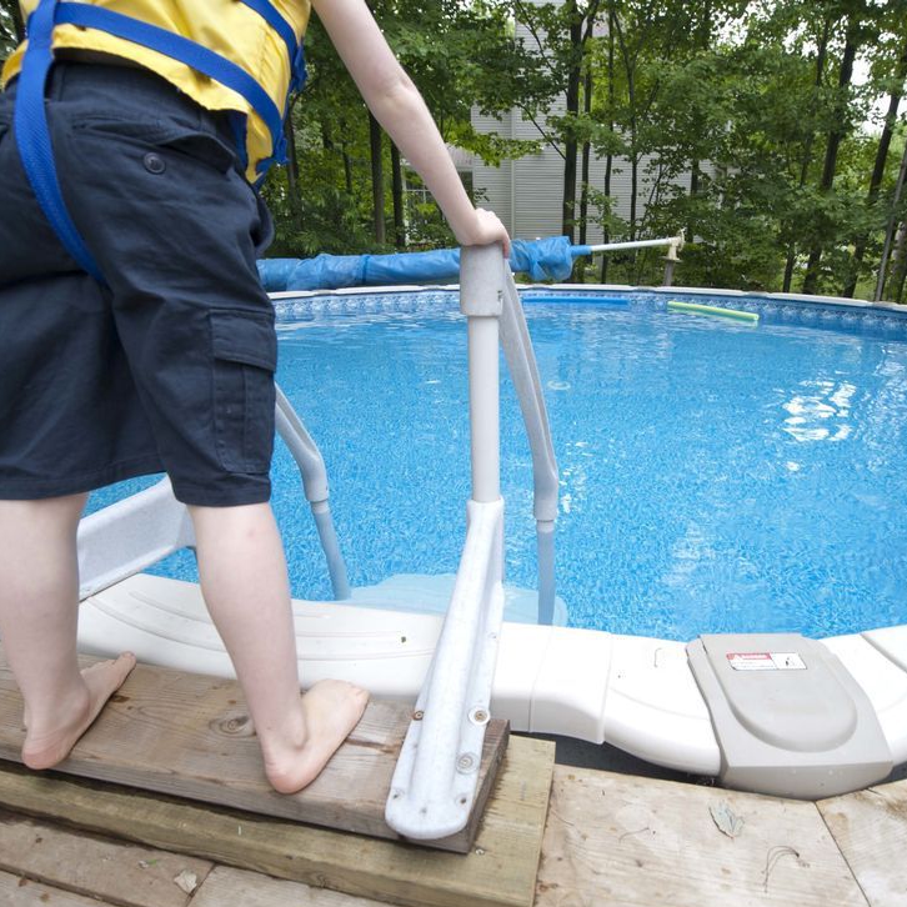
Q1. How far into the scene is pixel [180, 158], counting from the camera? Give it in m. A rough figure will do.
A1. The depth is 0.74 metres.

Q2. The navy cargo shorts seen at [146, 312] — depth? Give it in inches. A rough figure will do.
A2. Estimated at 29 inches.

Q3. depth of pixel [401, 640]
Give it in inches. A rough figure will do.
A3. It's 42 inches away.

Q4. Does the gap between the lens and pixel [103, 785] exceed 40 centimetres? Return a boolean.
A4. true

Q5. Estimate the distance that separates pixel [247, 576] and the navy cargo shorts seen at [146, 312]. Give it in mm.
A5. 294 millimetres

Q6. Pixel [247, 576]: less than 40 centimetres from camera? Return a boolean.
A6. false

